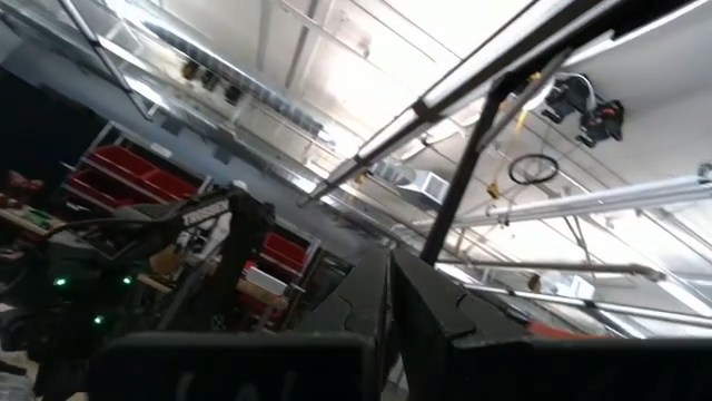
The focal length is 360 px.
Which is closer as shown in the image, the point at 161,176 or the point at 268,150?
the point at 161,176

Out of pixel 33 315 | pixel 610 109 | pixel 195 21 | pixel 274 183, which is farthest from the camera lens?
pixel 274 183

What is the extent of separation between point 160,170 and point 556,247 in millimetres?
4045

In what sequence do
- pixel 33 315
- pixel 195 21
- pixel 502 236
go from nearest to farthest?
pixel 33 315, pixel 195 21, pixel 502 236

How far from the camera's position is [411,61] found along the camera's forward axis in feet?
8.300

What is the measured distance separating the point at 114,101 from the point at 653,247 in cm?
532.8

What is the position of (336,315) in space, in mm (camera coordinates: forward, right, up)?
(64, -4, -20)

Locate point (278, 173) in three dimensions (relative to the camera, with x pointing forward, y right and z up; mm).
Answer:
(4445, -984, 379)

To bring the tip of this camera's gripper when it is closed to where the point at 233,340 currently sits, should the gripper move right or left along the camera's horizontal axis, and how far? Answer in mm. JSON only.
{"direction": "left", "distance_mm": 22}

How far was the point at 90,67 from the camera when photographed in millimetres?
3858

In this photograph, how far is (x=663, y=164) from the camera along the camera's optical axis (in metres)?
2.217

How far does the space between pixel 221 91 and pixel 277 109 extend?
36.63 inches

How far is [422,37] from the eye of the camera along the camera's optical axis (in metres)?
2.318

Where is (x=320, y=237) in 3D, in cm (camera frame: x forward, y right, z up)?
(457.7, -47.6, -42.8)

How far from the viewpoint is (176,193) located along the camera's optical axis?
3591mm

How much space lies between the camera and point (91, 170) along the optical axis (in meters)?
3.285

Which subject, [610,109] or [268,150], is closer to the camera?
[610,109]

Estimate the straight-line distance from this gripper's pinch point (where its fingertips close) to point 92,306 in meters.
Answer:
0.496

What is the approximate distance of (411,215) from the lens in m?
4.621

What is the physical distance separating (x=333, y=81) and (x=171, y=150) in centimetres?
201.3

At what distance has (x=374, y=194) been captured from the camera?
4.545m

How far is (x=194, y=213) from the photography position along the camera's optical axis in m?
0.554

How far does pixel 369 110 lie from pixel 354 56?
0.584m

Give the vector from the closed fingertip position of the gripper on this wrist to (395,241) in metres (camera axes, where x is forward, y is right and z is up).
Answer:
(4.666, 0.479, -0.472)

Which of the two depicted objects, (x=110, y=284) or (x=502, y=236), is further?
(x=502, y=236)

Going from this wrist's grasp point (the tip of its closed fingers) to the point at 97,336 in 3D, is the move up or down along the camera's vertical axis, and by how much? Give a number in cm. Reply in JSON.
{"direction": "down", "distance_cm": 14.9}

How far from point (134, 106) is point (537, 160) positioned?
13.601 ft
